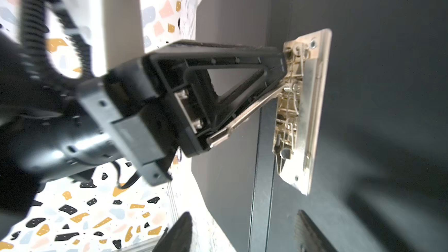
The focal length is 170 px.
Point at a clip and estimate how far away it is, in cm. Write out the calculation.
Position in the image: (308, 102)
Endpoints: (288, 183), (308, 34)
Apparent size = sqrt((308 - 288)**2 + (183 - 34)**2) = 150 px
Actual size ~ 9.9 cm
Depth = focal length * actual size / apparent size = 170 * 9.9 / 150 = 11.2 cm
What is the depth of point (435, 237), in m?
0.067
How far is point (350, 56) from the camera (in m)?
0.093
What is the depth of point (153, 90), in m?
0.083
